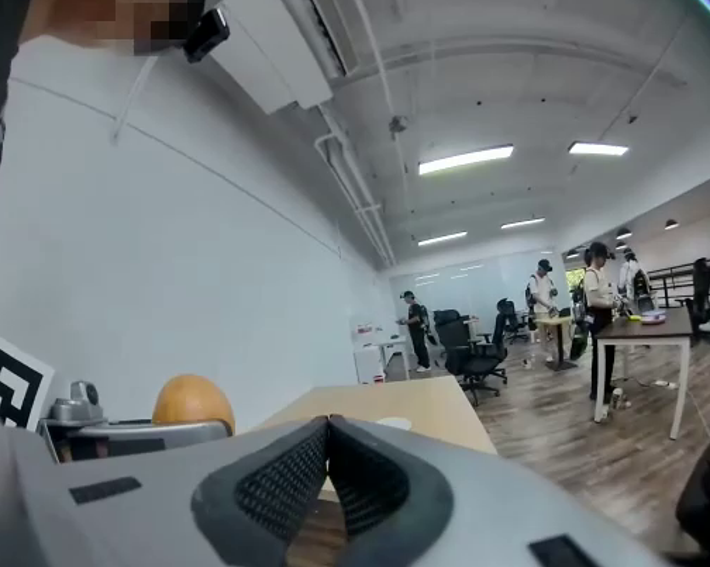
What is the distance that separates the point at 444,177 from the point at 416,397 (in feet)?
13.03

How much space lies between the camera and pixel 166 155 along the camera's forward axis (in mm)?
644

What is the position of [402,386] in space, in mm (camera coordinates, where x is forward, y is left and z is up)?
(1211, -303, -628)

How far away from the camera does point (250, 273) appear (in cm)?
106.0

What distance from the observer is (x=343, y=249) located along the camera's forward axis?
9.661 feet

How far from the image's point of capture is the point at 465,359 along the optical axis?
7.579 feet

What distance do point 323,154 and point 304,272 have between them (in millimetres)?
1071

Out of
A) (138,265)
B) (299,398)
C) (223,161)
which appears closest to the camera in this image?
(138,265)

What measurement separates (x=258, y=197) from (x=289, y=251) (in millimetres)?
440

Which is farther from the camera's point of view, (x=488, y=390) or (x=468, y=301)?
(x=468, y=301)

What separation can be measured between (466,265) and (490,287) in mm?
813

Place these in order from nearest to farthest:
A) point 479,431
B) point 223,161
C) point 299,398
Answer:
point 479,431 → point 223,161 → point 299,398

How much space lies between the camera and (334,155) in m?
1.81

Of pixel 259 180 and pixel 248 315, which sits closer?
pixel 248 315

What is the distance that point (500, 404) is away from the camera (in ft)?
5.92

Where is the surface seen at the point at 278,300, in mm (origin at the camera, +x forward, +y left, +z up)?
(1260, 476, -100)

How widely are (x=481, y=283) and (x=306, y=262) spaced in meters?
4.71

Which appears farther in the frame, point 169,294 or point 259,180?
point 259,180

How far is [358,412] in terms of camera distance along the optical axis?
90.6 centimetres

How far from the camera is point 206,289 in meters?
0.76

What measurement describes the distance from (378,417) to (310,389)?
0.70 meters

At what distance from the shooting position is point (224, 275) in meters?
0.88

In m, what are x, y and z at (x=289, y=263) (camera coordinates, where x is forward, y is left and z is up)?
(1.492, 0.470, 0.149)
